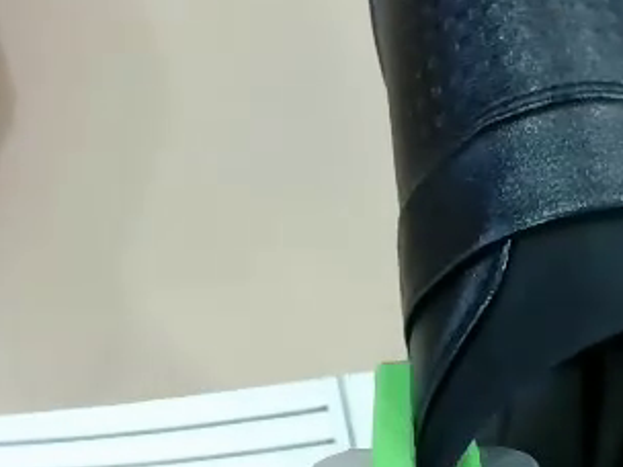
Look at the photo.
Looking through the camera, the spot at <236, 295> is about 45.1cm away.
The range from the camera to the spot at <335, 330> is 45.2cm.
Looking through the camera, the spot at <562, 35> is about 11.9cm away.
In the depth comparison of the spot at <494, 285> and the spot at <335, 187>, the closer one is the spot at <494, 285>.
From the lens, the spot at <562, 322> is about 10.4cm away.
